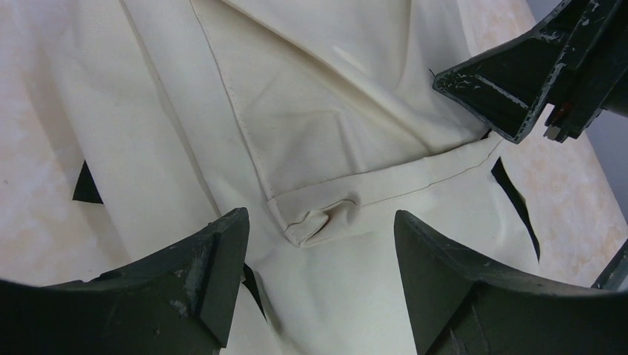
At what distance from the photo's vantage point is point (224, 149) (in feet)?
0.60

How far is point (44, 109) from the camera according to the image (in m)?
0.21

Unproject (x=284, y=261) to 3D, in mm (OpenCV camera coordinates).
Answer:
(-21, 51, 193)

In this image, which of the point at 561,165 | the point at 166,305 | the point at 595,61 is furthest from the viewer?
the point at 561,165

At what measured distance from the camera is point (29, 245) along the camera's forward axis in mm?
190

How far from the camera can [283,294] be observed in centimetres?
19.3

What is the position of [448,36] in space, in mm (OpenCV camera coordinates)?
(111, -121, 273)

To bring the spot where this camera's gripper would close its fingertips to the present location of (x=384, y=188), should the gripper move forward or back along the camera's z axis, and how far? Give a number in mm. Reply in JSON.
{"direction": "forward", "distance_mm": 42}

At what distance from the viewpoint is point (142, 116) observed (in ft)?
0.59

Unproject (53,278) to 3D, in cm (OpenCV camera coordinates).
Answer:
(-16.2, 6.2, 19.2)

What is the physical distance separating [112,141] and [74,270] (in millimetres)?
88

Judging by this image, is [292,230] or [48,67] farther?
[48,67]

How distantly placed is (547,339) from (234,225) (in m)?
0.10

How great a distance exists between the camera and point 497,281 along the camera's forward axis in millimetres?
69

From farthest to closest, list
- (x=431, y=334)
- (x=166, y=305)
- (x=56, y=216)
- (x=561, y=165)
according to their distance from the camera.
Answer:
1. (x=561, y=165)
2. (x=56, y=216)
3. (x=431, y=334)
4. (x=166, y=305)

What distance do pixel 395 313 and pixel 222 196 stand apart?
0.14 metres

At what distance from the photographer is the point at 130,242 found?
18.5 cm

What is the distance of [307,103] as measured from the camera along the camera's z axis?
0.603ft

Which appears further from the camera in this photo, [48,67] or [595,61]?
[48,67]

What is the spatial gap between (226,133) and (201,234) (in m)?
0.09

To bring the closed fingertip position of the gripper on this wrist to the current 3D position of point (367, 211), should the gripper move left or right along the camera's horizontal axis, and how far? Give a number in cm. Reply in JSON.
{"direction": "right", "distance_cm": 2.8}

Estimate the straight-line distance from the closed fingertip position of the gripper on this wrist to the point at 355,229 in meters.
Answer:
0.05

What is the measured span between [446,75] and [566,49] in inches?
3.10

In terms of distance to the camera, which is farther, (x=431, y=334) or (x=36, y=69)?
(x=36, y=69)

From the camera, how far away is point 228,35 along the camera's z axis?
17.4 centimetres

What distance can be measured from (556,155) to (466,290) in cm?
51.7

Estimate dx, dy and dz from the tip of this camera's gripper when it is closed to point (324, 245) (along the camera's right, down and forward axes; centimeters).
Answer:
(0.3, 2.3, 4.9)
